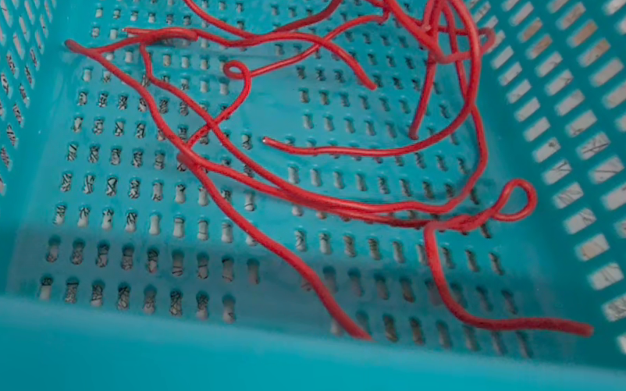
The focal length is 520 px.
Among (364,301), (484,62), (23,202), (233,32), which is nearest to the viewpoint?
(23,202)

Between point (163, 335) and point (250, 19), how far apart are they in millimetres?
241

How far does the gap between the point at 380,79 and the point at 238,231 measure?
114 mm

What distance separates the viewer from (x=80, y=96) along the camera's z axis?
212 millimetres

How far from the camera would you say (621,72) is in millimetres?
230

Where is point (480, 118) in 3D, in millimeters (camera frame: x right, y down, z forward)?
(65, -30, 268)

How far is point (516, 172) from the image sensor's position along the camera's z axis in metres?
0.251

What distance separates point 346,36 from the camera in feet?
0.960

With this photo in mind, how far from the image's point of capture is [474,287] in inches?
8.56

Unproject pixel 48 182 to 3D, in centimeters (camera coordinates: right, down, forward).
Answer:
(-9.8, -0.5, 18.1)

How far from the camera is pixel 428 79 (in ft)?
0.894

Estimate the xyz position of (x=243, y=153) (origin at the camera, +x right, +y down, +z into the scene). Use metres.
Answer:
(-0.028, -0.015, 0.215)

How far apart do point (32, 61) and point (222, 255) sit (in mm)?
108

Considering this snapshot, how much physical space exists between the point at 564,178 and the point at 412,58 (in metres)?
0.090

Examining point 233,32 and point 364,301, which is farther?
point 233,32

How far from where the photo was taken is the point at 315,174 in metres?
0.229

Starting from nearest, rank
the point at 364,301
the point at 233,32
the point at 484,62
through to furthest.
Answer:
the point at 364,301
the point at 233,32
the point at 484,62

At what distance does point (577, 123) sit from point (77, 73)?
19.3 cm

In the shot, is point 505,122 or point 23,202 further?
point 505,122

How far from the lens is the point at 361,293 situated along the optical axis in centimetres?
19.9

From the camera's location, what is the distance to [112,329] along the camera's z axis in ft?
0.183

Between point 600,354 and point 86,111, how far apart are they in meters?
0.195

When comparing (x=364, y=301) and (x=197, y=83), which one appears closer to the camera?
(x=364, y=301)
